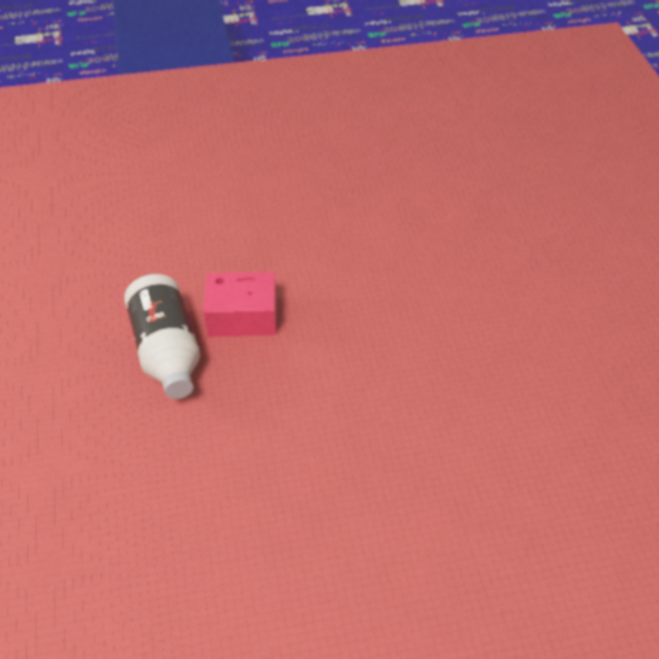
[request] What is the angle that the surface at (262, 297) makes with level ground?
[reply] 0°
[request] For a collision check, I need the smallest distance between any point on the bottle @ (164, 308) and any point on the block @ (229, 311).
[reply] 1.7cm
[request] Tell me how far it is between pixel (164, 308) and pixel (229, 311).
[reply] 7.5cm
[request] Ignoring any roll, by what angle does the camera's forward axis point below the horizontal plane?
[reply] 47°
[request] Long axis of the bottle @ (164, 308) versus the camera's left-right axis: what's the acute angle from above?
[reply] 72°
